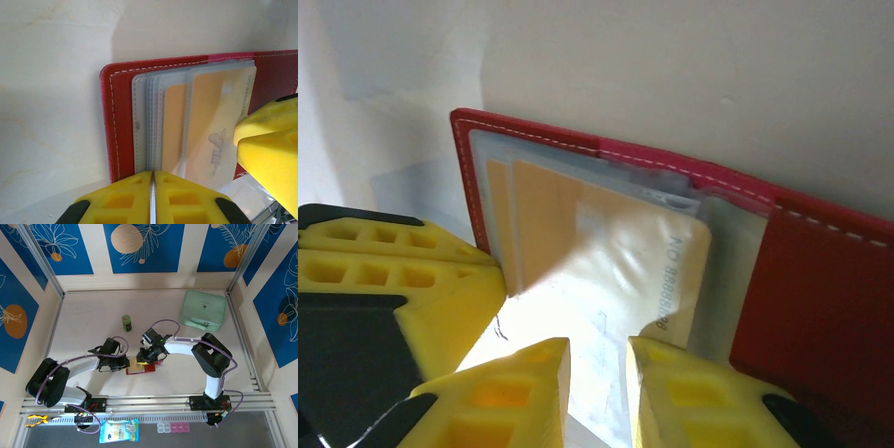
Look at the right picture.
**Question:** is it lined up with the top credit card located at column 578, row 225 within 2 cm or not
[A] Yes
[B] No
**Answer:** B

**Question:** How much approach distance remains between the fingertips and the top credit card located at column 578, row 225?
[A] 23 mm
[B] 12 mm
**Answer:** B

